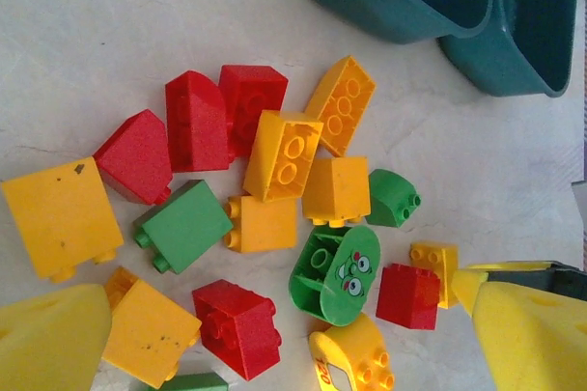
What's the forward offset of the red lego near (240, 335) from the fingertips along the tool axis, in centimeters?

4.9 centimeters more.

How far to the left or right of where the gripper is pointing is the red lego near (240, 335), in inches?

Should be 0.9 inches to the left.

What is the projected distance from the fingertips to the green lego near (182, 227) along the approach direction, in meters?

The green lego near (182, 227) is 0.086 meters ahead.

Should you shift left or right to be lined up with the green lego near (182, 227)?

Left, I think.

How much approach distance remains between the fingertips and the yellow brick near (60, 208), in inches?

Around 2.1 inches to go.

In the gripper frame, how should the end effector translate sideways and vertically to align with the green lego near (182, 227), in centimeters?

You'd move 5.2 centimeters to the left and 3.9 centimeters down.

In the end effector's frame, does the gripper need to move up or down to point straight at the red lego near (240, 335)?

In the end effector's frame, pointing straight at the red lego near (240, 335) requires the gripper to move down.

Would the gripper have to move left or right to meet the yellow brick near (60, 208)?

From what I can see, left.

